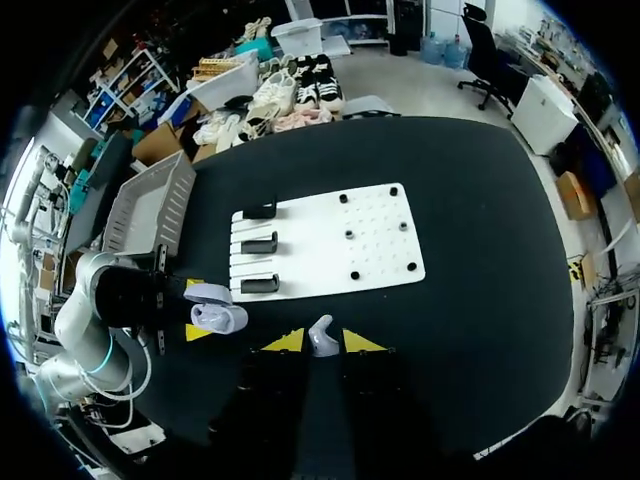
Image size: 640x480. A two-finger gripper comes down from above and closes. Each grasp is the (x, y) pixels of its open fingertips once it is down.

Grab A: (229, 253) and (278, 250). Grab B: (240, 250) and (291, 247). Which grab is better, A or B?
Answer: B

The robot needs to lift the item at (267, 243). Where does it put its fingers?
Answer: [[264, 236], [265, 261]]

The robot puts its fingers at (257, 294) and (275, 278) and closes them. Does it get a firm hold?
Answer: No

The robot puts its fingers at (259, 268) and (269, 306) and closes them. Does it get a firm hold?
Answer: Yes

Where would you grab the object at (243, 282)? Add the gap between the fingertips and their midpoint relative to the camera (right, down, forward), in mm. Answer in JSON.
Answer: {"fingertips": [[265, 272], [266, 300]], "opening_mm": 42, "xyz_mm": [-87, 53, 302]}

